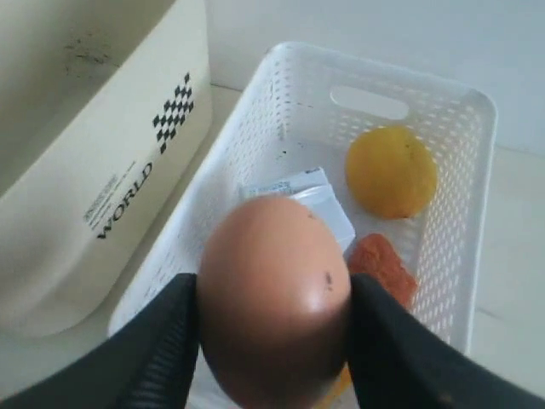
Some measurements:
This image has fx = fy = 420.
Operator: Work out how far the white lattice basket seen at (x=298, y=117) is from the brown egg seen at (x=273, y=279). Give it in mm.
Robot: roughly 246 mm
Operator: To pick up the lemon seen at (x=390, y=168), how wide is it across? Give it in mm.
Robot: roughly 59 mm
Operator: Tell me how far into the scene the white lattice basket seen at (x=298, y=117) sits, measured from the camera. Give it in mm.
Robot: roughly 327 mm
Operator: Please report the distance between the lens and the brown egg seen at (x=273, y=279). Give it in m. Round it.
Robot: roughly 0.09 m
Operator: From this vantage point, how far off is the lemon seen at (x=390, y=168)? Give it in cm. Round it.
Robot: roughly 27 cm
